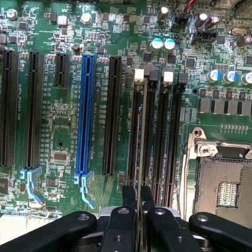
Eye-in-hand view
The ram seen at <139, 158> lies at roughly 7 inches from the camera.
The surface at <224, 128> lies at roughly 8 inches from the camera.
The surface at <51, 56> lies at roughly 8 inches from the camera.
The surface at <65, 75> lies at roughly 7 inches from the camera.
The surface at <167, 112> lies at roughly 8 inches from the camera.
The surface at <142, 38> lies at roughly 8 inches from the camera.
